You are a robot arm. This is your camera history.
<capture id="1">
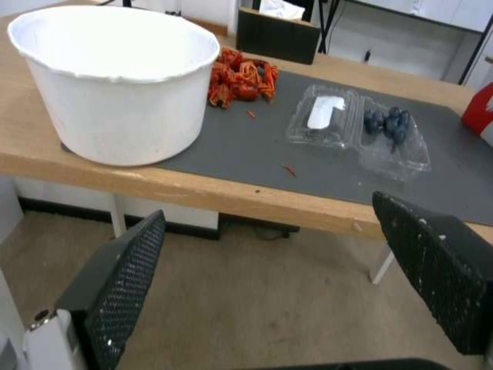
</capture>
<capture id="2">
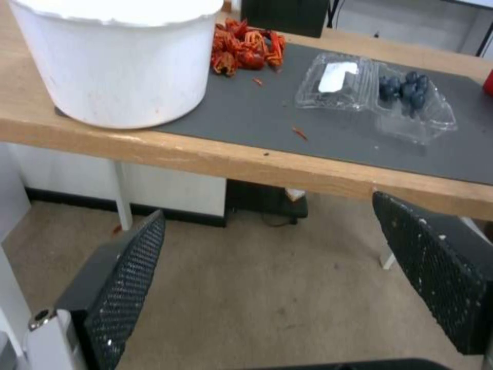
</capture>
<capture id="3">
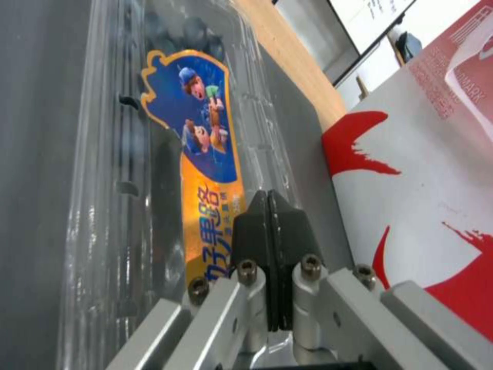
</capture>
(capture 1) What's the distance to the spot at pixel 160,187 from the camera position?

28.3 cm

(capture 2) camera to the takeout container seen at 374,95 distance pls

33.8 cm

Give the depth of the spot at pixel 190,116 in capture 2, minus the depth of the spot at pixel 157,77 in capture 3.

16.2 cm

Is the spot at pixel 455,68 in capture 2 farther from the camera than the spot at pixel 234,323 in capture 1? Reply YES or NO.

NO

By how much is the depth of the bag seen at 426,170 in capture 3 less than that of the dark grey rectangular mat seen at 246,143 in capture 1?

11.6 cm

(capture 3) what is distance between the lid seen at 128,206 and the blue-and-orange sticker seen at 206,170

4.0 cm

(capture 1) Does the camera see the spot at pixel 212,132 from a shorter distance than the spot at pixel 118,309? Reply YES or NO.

NO

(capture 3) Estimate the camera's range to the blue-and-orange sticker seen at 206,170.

13.3 cm

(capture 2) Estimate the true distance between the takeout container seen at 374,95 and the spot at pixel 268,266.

86.8 cm

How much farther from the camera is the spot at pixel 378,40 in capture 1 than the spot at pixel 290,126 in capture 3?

245.0 cm

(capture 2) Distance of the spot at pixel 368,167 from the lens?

28.3 cm

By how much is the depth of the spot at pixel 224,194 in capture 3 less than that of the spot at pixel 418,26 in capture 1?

255.7 cm

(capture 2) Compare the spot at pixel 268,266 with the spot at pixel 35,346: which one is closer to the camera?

the spot at pixel 35,346

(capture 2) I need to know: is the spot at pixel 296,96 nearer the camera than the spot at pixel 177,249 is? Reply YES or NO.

YES

